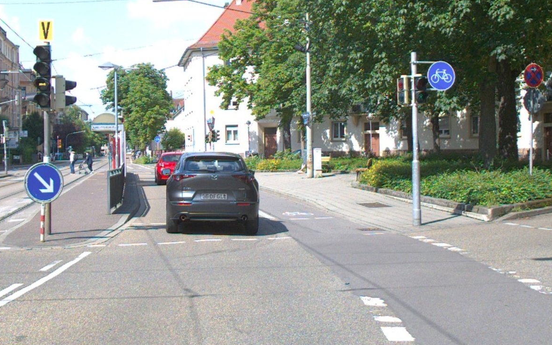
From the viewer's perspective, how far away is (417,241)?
13.1 m

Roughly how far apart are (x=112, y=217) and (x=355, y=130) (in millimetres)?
48770

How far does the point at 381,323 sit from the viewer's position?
7.10m

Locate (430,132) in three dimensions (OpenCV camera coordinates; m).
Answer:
(12.05, -3.00, 60.86)

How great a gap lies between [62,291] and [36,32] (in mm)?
6435

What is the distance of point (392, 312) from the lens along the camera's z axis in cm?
745

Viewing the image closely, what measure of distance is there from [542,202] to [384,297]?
11.9 meters

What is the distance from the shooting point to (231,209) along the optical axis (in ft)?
44.9

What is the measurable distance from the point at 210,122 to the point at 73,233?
5106 centimetres

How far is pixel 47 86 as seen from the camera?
13305mm

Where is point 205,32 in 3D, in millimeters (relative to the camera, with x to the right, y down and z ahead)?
(-6491, -12348, 70230)

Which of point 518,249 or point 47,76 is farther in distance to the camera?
point 47,76

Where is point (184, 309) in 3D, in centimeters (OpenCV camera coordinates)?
(-92, 130, 761)

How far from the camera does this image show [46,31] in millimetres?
13520

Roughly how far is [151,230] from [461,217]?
716 cm

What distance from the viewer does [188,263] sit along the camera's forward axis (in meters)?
10.5

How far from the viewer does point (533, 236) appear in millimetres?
13331

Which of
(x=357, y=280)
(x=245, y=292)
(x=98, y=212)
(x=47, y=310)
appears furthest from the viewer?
(x=98, y=212)

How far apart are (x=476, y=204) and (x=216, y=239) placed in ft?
23.8

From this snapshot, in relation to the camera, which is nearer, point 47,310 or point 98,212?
point 47,310

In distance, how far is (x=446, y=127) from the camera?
197 ft

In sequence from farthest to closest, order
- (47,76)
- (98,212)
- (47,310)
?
(98,212) > (47,76) > (47,310)

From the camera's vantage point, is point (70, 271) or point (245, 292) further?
point (70, 271)
